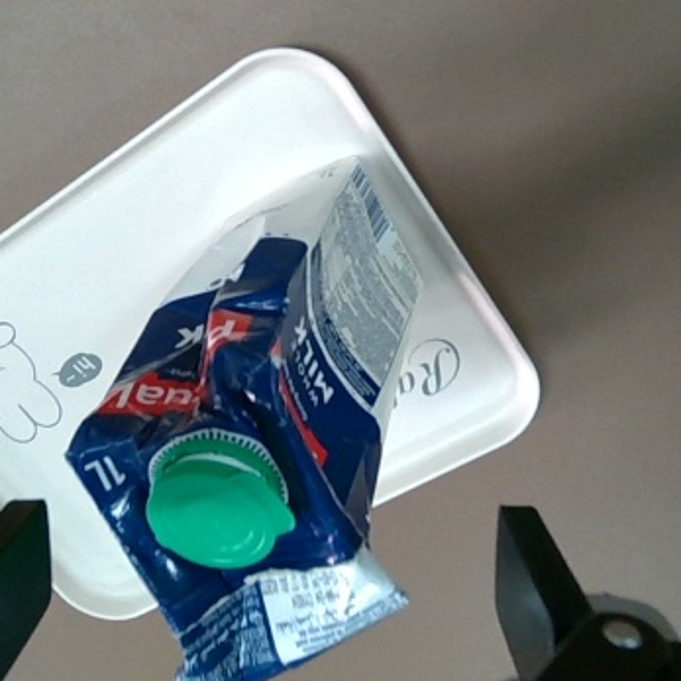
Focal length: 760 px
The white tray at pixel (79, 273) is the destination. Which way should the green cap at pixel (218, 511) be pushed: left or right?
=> left
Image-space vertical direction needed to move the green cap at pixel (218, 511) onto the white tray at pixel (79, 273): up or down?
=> up
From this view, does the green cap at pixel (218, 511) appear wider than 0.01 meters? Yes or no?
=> yes
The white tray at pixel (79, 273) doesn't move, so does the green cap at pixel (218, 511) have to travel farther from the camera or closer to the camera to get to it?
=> farther
